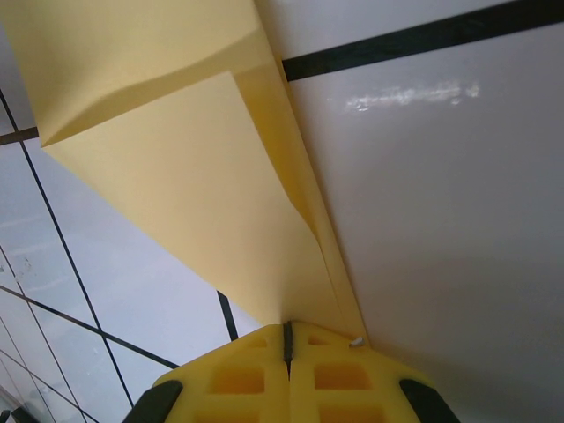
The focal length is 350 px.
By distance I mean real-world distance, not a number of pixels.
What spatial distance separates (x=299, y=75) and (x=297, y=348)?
0.183ft

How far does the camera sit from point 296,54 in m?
0.064

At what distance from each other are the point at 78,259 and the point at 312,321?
0.121 m

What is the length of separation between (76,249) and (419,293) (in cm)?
14.7

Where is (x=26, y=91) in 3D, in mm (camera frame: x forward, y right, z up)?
(125, -92, 45)

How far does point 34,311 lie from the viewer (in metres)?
0.233

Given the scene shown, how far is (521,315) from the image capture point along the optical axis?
5.9 centimetres

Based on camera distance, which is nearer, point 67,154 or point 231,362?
point 231,362

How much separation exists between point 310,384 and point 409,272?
2.8 centimetres

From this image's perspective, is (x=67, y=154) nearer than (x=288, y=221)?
No

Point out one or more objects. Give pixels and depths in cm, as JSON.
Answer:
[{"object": "paper", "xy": [176, 176], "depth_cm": 9.5}]

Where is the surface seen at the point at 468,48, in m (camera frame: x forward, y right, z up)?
(0.050, 0.027, 0.024)

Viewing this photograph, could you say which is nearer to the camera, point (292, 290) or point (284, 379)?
point (284, 379)

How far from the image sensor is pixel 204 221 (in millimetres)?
95

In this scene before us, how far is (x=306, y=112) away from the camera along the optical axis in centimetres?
6.8

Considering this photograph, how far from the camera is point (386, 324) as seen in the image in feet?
0.250

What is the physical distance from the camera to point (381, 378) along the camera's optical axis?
63 mm

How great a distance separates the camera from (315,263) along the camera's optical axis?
0.259ft
